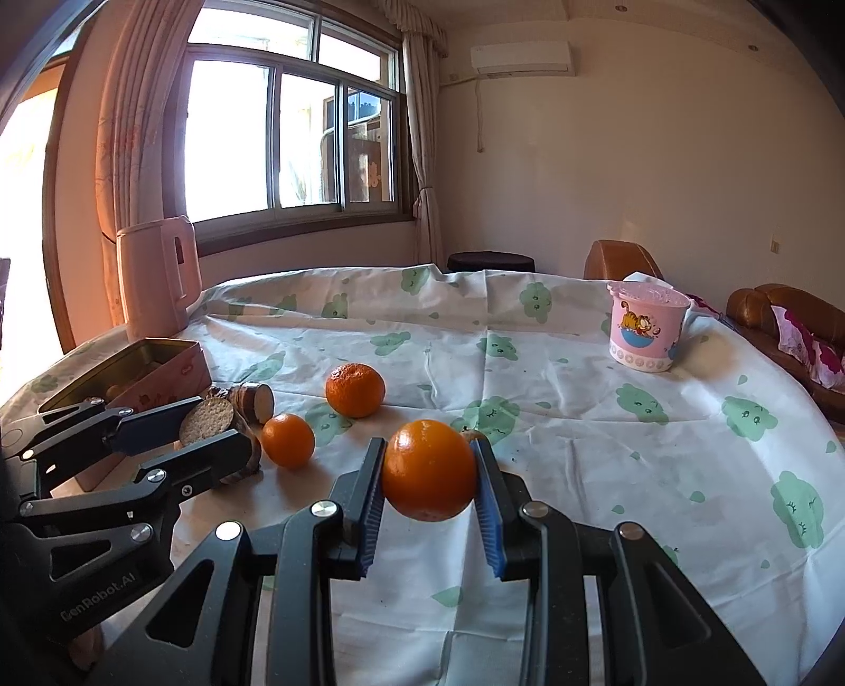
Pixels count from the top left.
Edge to edge, how wide is the small orange at [429, 463]?
a) 0.7 cm
b) 1.1 cm
c) 3.0 cm
d) 1.9 cm
c
What depth would a depth sensor at the camera report for the pink cup at [647, 317]?
a) 27.6 cm
b) 38.8 cm
a
If I'm looking through this camera, how far away is the small orange at [429, 463]?
a) 9.7 cm
b) 6.8 cm
a
